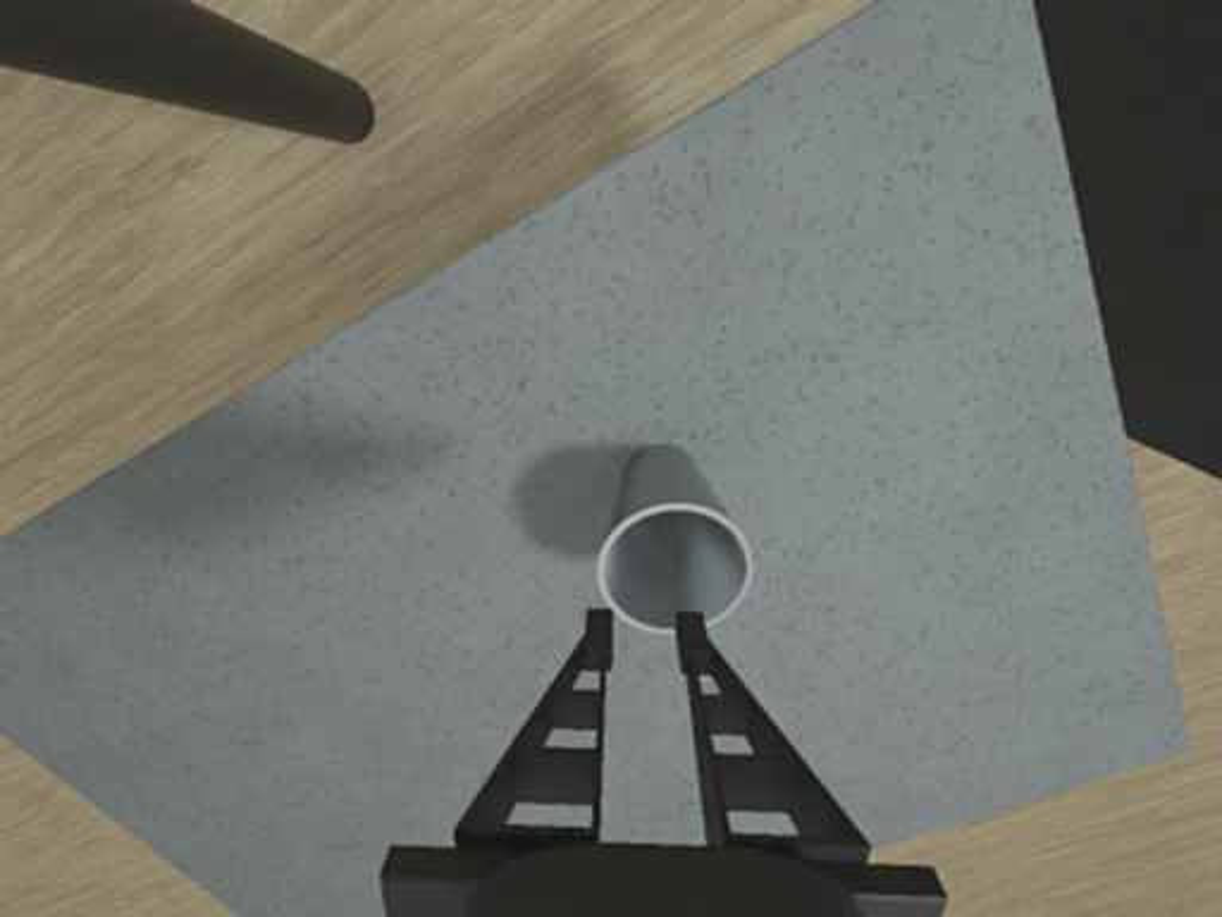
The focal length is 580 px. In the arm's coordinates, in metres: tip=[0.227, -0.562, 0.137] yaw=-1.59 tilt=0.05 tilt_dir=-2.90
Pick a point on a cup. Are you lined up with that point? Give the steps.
Cup: at (671, 545)
Where the gripper would land: (629, 407)
Gap right in the image ≈ 0.027 m
Gap up in the image ≈ -0.073 m
Image right, in the arm's axes = (cos(yaw), sin(yaw)) = (cos(-1.59), sin(-1.59)) = (-0.019, -1.000)
Image up, in the arm's axes = (-sin(yaw), cos(yaw)) = (1.000, -0.019)
Move = gap right × image right + gap up × image up = 0.027 × (-0.019, -1.000) + (-0.073) × (1.000, -0.019) = (-0.074, -0.026) m
Target = tip + move = (0.227, -0.562) + (-0.074, -0.026) = (0.153, -0.588) m
Distance to move = √((-0.074)² + (-0.026)²) = 0.078 m
Lined up (within 0.02 m)? 0.078 ≥ 0.02, so no
